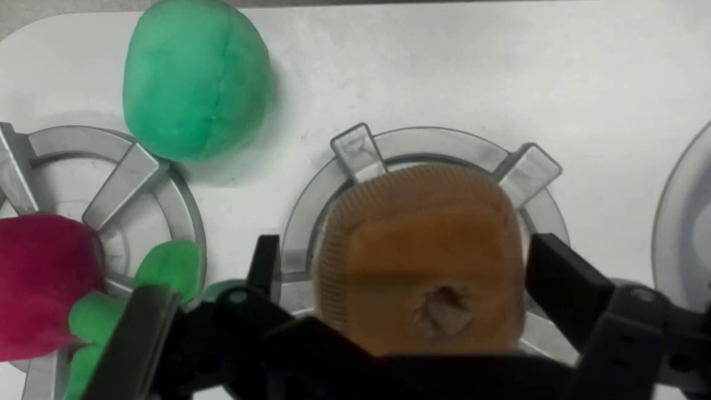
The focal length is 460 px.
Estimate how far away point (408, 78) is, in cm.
22.4
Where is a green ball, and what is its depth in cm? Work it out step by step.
Position in the image: (197, 71)
Endpoints: (124, 78), (273, 78)
Size in pixels = 273 − 124 = 149 px
Real size ≈ 6.0 cm
Distance = focal length × real size ÷ size in pixels = 460 × 6.0 ÷ 149 = 18.5 cm
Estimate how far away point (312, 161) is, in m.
0.23
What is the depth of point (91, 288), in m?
0.20
